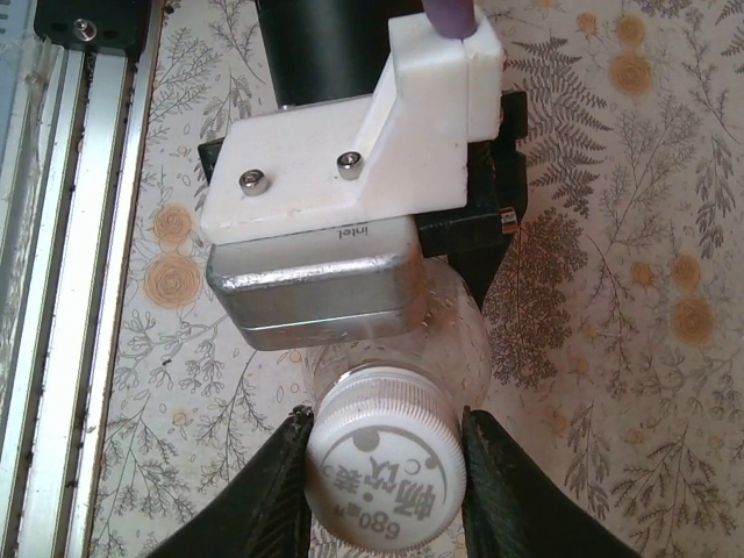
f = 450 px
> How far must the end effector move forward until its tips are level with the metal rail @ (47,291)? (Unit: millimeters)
I'd say 200 mm.
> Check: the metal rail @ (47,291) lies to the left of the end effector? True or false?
True.
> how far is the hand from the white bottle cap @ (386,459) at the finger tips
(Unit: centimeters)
I estimate 1.3 cm.
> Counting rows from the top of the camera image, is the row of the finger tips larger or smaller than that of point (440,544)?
The row number is smaller for the finger tips.
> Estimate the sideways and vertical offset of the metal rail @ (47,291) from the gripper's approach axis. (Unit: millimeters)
Shift 227 mm to the left and 72 mm down.
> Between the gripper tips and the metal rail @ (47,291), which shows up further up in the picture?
In the picture, the metal rail @ (47,291) appears further up.
